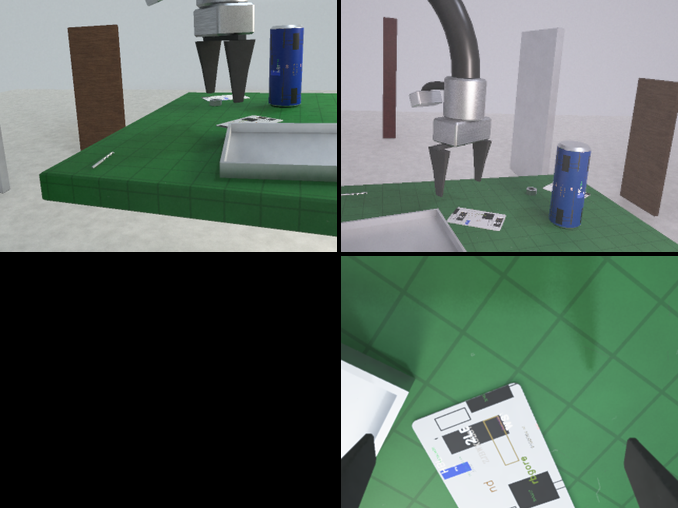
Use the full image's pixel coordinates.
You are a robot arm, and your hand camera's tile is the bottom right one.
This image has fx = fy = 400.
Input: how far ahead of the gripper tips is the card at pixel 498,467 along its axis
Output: 1.6 inches
